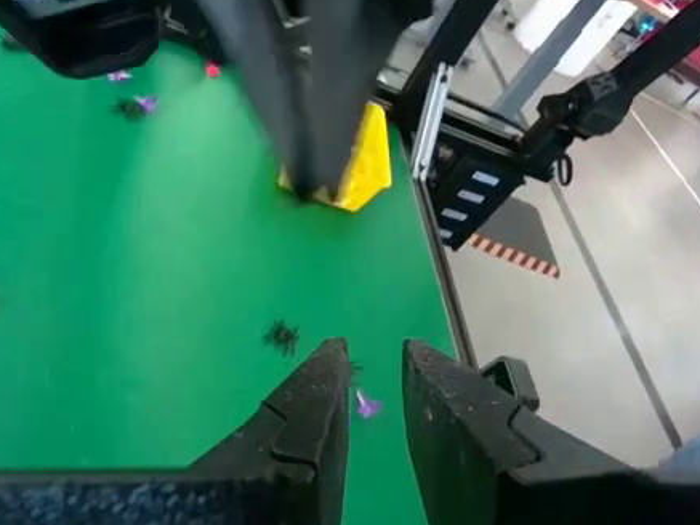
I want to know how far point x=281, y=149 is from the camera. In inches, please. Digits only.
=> 4.5
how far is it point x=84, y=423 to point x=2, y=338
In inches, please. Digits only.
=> 3.0
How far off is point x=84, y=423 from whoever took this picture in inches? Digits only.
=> 12.1
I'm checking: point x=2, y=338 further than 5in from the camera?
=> yes
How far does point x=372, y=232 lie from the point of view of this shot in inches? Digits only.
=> 21.7
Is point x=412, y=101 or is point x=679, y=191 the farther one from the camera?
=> point x=679, y=191
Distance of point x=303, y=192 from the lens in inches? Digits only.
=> 4.6
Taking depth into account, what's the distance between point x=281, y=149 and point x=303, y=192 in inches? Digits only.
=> 0.4
